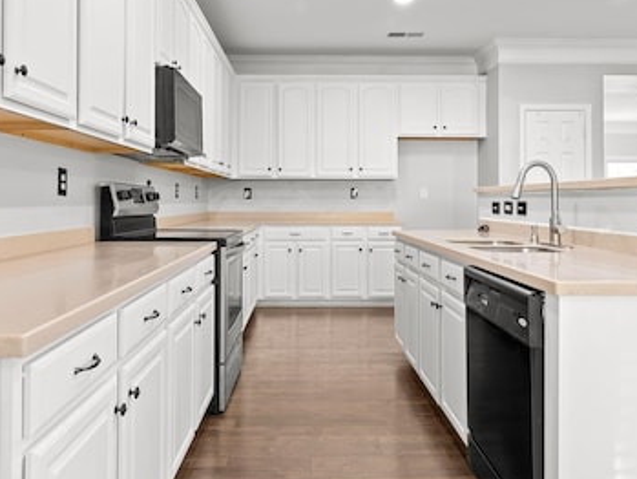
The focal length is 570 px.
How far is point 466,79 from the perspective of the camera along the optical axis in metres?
5.99

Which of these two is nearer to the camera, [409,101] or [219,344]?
[219,344]

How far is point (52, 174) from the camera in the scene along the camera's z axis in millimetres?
2422

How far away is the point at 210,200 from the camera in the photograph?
20.5ft

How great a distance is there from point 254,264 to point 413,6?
2.60 m

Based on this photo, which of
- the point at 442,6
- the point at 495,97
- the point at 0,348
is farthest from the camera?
the point at 495,97

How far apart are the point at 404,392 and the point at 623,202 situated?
1596 mm

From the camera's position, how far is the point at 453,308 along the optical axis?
2.54 meters

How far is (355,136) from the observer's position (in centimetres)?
595

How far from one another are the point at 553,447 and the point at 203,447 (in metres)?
1.58

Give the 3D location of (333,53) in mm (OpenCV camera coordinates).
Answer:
(155, -2006, 6032)

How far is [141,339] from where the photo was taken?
1644 millimetres

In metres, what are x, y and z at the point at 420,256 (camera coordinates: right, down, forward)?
(0.56, 0.08, 3.16)

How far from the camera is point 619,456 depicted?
152 centimetres

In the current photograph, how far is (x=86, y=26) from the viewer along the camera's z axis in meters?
1.88

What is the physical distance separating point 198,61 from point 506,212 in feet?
7.48

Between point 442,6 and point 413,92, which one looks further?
point 413,92

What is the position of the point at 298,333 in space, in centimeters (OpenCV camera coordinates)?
(-17, 75, 477)

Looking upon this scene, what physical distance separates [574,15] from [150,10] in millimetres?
3868

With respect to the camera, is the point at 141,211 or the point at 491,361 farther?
the point at 141,211

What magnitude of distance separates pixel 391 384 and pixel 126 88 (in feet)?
7.19

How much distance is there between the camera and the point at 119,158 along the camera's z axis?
331 cm

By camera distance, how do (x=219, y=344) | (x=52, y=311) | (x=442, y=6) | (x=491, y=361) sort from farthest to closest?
1. (x=442, y=6)
2. (x=219, y=344)
3. (x=491, y=361)
4. (x=52, y=311)
